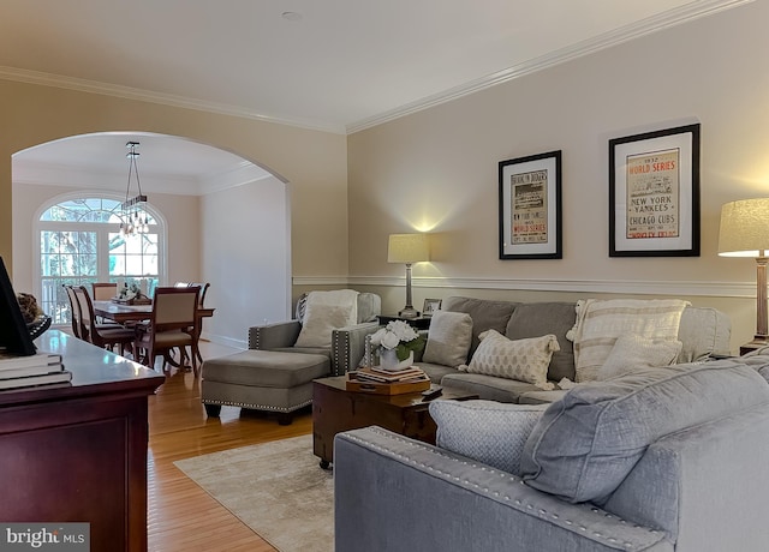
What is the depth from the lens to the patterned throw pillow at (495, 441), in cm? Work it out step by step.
Edge pixels: (429, 407), (542, 416)
Real size parallel to the image plane: about 28.4 cm
Apparent size = sqrt((542 - 429)^2 + (416 - 407)^2) = 113 px
Focal length: about 580 px
Distance from the camera = focal length * real size / apparent size = 580 * 28.4 / 113 = 145.8 cm
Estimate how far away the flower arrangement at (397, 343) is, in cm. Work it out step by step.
Edge pixels: (384, 326), (421, 350)
Real size parallel to the image plane: about 23.8 cm
Apparent size = sqrt((421 - 384)^2 + (350 - 326)^2) = 44 px
Distance from the camera = focal length * real size / apparent size = 580 * 23.8 / 44 = 313.7 cm
